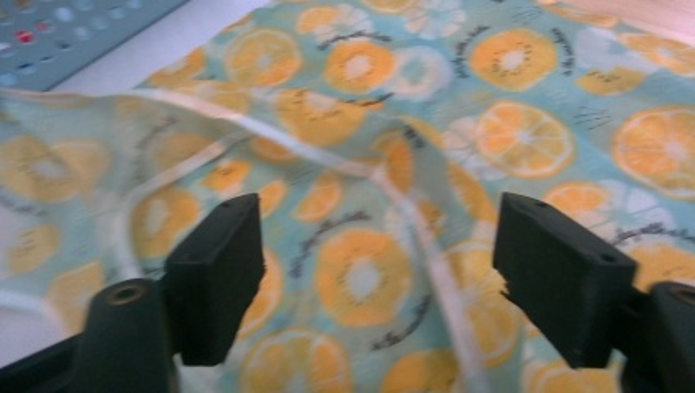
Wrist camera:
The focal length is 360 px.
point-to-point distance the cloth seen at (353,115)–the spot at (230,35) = 12.2cm
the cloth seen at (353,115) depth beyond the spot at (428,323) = 5.7cm
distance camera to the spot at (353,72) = 22.9cm
